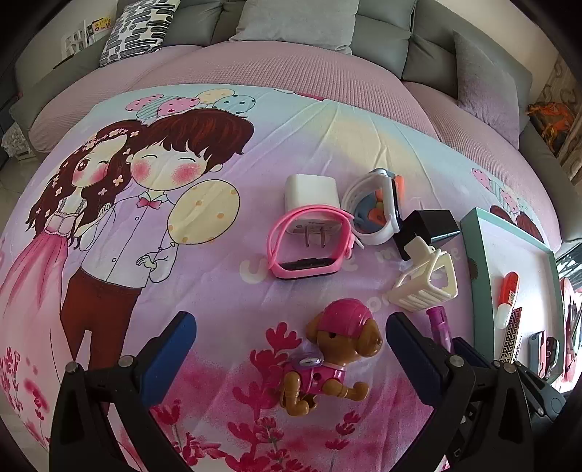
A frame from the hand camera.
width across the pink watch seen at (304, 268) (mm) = 61
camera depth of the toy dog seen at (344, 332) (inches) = 5
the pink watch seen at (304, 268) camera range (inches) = 6
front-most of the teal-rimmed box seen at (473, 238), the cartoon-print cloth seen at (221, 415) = cartoon-print cloth
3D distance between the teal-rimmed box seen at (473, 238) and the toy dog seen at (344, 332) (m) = 0.18
